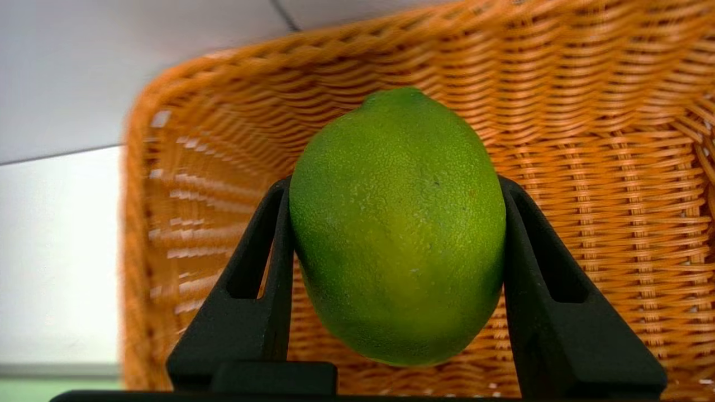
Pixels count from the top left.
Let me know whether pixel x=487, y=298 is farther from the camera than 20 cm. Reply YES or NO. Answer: NO
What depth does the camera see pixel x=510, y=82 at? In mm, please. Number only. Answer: 159
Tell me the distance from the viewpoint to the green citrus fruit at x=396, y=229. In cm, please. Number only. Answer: 8.5
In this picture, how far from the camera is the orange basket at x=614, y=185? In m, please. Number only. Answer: 0.184
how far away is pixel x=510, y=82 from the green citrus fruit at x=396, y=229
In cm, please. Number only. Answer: 11.1
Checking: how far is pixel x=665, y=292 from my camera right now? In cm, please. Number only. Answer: 17.4
